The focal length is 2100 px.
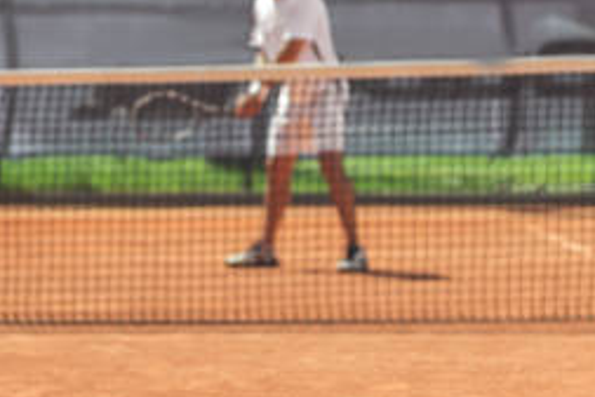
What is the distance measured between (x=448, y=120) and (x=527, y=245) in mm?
3468

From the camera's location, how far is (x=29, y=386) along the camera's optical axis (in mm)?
7274

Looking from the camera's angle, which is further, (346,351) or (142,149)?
(142,149)

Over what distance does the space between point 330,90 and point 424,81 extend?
6.28 meters

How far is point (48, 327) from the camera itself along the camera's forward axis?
9.17 meters

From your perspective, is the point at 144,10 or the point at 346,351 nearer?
the point at 346,351

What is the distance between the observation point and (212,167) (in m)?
17.5

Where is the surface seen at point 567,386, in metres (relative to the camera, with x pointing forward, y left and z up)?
(7.26, -0.93, -0.64)

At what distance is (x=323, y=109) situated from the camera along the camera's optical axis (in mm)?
10800

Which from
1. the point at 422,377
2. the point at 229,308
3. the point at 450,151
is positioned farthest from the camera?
the point at 450,151

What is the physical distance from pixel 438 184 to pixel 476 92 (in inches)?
39.0

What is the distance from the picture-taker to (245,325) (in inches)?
365

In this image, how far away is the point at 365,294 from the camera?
1041cm

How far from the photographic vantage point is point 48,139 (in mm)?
16034

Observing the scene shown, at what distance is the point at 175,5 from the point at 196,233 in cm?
296

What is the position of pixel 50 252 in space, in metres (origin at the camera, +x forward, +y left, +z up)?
(13.00, 1.53, -0.34)

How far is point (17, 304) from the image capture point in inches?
402

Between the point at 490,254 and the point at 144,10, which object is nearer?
the point at 490,254

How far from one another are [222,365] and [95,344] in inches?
34.8

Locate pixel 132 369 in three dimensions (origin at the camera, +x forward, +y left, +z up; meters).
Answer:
(7.72, 0.60, -0.63)

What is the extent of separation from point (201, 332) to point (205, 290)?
176 cm

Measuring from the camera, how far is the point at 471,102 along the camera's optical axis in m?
16.7

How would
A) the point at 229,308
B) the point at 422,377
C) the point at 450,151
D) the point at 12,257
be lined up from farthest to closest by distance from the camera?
1. the point at 450,151
2. the point at 12,257
3. the point at 229,308
4. the point at 422,377
